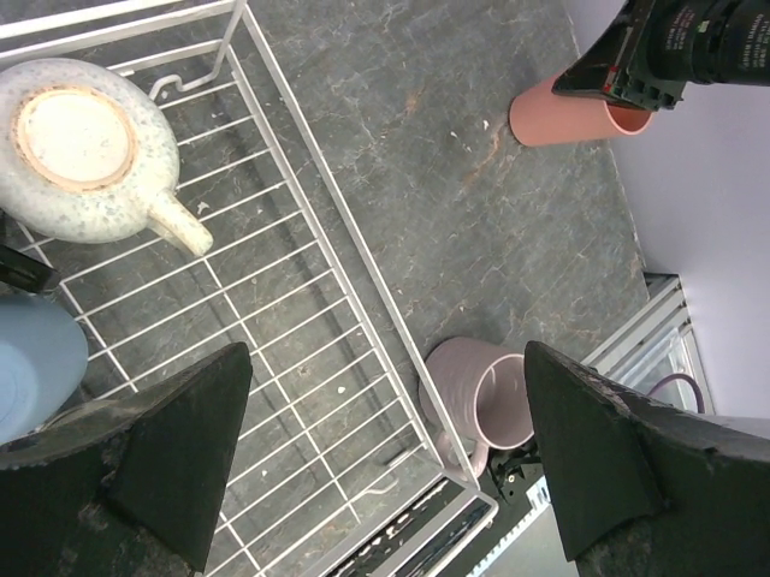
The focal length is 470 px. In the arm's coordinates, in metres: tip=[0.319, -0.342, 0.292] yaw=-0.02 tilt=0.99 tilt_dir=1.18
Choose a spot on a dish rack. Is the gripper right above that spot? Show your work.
Dish rack: pixel (338, 457)
Going straight down, the gripper lands at: (228, 315)
Error right in the image: about 0.101 m
Error up in the image: about -0.138 m
Image right, in the arm's axes = (cos(yaw), sin(yaw)) = (cos(-0.02), sin(-0.02)) = (1.000, -0.020)
Image up, in the arm's axes = (-sin(yaw), cos(yaw)) = (0.020, 1.000)
Move = error right * image right + error up * image up = 0.101 * (1.000, -0.020) + (-0.138) * (0.020, 1.000) = (0.098, -0.140) m
Target = tip + move = (0.319, -0.342) + (0.098, -0.140) = (0.417, -0.482) m
Length of the move = sqrt(0.098^2 + (-0.140)^2) = 0.171 m
Lined up (within 0.02 m)? 0.171 >= 0.02, so no
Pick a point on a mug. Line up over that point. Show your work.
Mug: pixel (477, 375)
Going straight down, the gripper lands at: (228, 315)
Error right in the image: about 0.200 m
Error up in the image: about -0.057 m
Image right, in the arm's axes = (cos(yaw), sin(yaw)) = (cos(-0.02), sin(-0.02)) = (1.000, -0.020)
Image up, in the arm's axes = (-sin(yaw), cos(yaw)) = (0.020, 1.000)
Move = error right * image right + error up * image up = 0.200 * (1.000, -0.020) + (-0.057) * (0.020, 1.000) = (0.199, -0.061) m
Target = tip + move = (0.319, -0.342) + (0.199, -0.061) = (0.518, -0.403) m
Length of the move = sqrt(0.199^2 + (-0.061)^2) = 0.208 m
Already lined up (within 0.02 m)? 0.208 >= 0.02, so no
